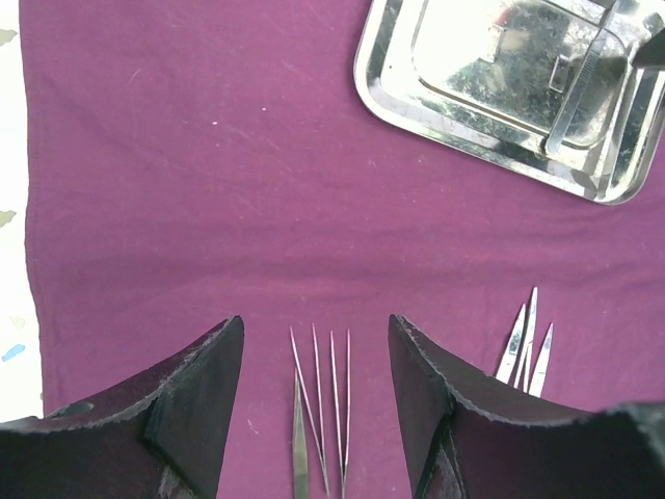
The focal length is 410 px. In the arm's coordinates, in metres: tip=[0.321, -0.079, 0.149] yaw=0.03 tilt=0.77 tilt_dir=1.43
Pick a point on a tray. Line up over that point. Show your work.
Tray: pixel (476, 77)
Going straight down, the gripper lands at: (292, 272)
Offset right in the picture: about 0.133 m
Offset up in the picture: about 0.141 m
Picture right, in the arm's axes = (cos(yaw), sin(yaw)) = (cos(0.03), sin(0.03)) = (1.000, 0.030)
Picture up, in the arm's axes = (-sin(yaw), cos(yaw)) = (-0.030, 1.000)
Move = offset right * picture right + offset up * picture up = 0.133 * (1.000, 0.030) + 0.141 * (-0.030, 1.000) = (0.129, 0.145) m
New position = tip + move = (0.321, -0.079) + (0.129, 0.145) = (0.450, 0.066) m
Distance to move = sqrt(0.129^2 + 0.145^2) = 0.194 m
Lined up before moving (within 0.02 m)? 0.194 >= 0.02, so no
